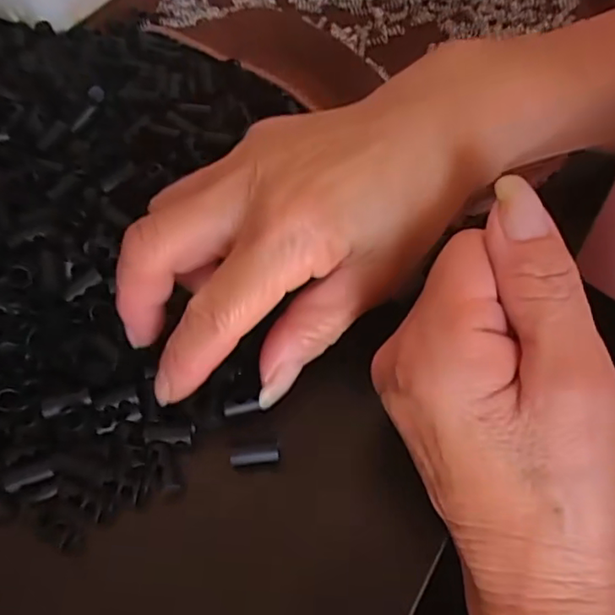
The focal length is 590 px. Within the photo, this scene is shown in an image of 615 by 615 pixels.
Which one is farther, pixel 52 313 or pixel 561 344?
pixel 52 313

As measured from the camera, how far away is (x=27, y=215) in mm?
260

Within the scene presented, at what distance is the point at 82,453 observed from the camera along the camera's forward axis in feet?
0.734

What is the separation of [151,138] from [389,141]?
0.484ft

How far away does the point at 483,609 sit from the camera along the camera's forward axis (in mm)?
176

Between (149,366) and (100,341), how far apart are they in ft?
0.072

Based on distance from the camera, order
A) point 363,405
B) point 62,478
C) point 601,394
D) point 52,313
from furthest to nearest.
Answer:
point 363,405 → point 52,313 → point 62,478 → point 601,394

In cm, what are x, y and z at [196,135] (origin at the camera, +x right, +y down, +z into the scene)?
(-5.6, -8.7, 29.9)

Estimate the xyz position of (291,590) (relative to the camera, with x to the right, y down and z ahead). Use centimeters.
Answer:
(-1.0, 17.1, 35.6)

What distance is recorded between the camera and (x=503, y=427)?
0.515 feet

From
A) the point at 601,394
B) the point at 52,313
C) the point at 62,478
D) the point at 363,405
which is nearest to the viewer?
the point at 601,394

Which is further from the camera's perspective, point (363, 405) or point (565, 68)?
point (363, 405)

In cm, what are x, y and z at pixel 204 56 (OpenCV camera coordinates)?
(-5.7, -14.0, 32.9)

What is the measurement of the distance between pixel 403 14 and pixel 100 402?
29.1 centimetres

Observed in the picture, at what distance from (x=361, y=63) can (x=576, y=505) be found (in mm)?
259

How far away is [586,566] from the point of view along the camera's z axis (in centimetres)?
15.9

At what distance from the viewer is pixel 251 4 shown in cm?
37.1

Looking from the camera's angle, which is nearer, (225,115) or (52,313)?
(52,313)

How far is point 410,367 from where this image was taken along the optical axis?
16.6 centimetres

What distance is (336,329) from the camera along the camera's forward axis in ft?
0.717

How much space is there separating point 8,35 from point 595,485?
1.219ft

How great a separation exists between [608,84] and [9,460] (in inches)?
10.33

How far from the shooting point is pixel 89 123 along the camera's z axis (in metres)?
0.305
